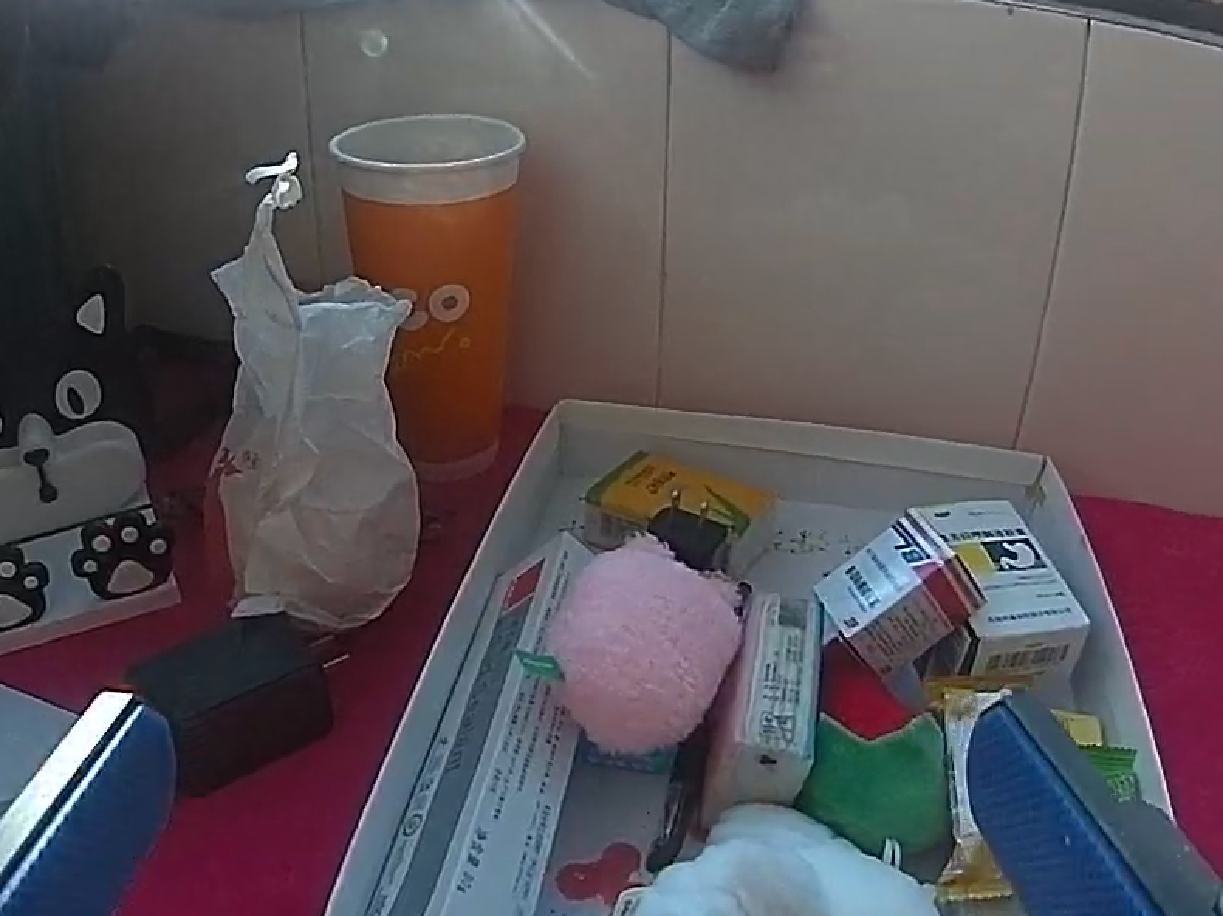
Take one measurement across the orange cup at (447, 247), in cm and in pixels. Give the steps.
Physical size ≈ 17.9 cm
Endpoints: (422, 117), (490, 466)
Size in pixels = √((490 − 422)² + (466 − 117)²) = 356 px
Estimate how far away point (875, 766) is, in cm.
26.6
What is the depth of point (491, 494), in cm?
46.9
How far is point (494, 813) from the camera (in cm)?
25.7
